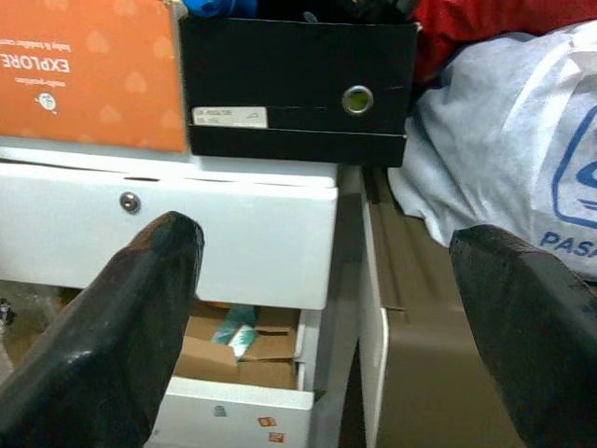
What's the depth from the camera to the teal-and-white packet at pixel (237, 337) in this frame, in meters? That's 0.544m.
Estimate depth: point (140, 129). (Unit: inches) 14.8in or so.
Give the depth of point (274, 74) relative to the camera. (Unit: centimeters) Maybe 32.6cm.
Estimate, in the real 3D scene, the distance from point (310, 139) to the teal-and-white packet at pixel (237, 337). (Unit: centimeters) They're about 32.5cm apart.
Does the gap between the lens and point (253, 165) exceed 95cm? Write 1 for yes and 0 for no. 0
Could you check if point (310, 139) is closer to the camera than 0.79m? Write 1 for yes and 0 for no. 1
